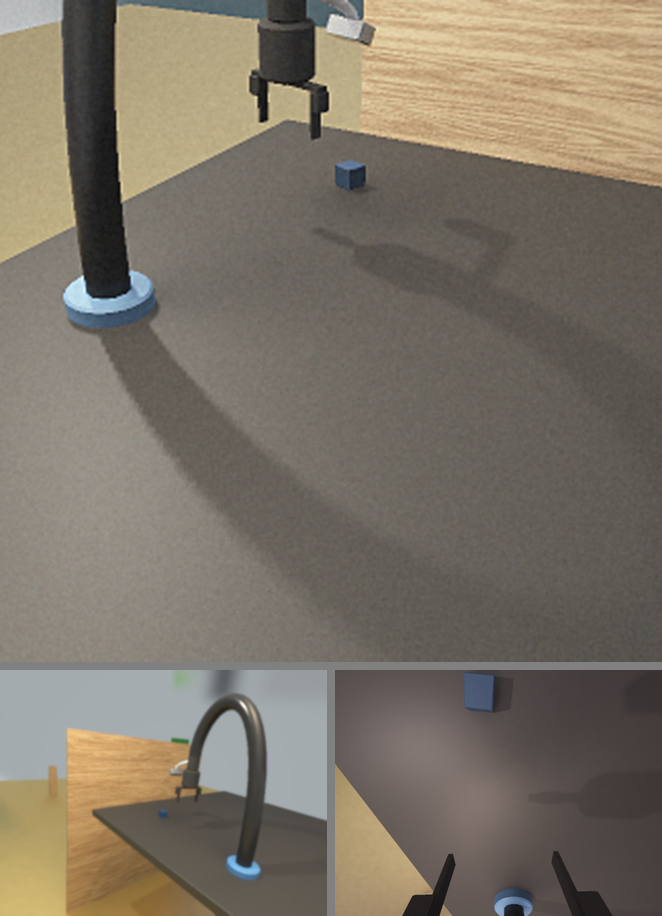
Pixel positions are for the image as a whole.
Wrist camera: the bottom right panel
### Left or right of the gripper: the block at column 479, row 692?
left

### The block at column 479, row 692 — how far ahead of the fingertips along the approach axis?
around 8.5 cm

